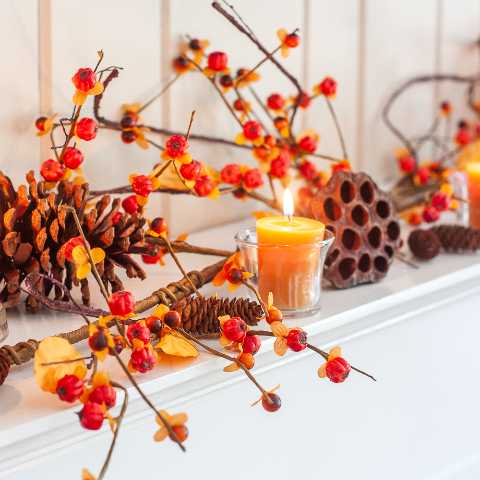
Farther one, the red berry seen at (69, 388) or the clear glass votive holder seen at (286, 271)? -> That would be the clear glass votive holder.
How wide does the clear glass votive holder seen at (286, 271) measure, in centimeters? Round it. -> roughly 6 centimeters
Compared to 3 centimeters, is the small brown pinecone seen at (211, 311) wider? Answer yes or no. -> no
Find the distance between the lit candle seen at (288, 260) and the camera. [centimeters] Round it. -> 45 centimeters or so.
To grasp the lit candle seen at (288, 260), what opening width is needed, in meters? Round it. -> Just about 0.03 meters.
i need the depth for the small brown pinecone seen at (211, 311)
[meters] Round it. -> Around 0.42 meters.
